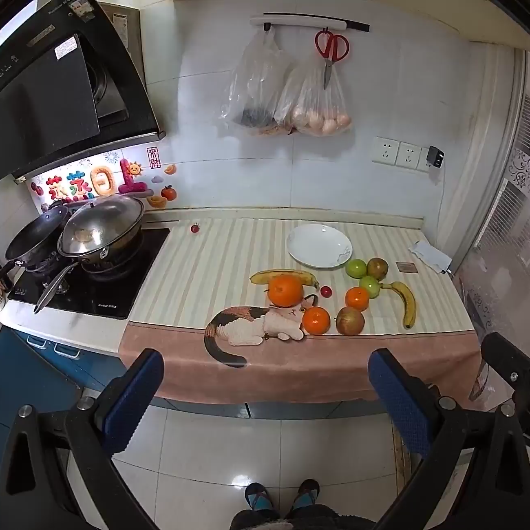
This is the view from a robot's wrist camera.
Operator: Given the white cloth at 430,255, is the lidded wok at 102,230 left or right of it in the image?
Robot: left
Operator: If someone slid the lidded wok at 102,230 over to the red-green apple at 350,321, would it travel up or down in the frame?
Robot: down
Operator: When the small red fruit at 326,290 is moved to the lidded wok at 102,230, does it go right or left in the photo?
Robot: left
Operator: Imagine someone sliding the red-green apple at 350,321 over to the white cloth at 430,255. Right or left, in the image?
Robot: right
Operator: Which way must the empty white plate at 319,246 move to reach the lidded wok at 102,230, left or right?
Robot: left
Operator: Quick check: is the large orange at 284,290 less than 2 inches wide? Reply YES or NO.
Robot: NO
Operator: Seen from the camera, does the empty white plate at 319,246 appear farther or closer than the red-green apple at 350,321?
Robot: farther
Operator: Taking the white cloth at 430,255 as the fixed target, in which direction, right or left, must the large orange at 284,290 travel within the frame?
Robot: right
